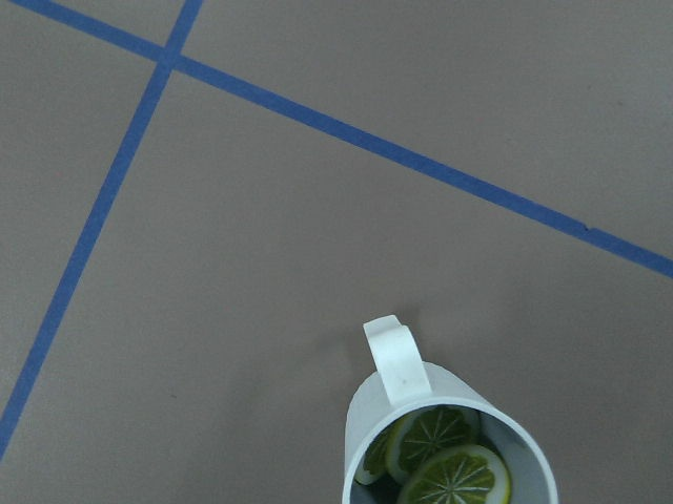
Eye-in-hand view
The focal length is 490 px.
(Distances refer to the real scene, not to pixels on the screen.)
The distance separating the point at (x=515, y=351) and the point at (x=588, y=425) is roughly 58 mm.
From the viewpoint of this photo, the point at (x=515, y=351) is 273 mm away.
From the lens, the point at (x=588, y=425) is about 271 mm away.
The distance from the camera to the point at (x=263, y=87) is 279 mm.
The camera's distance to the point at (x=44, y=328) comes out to 280 mm.
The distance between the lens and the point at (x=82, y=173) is 281 mm.
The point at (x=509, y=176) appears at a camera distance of 275 mm.
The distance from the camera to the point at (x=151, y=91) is 280 mm.
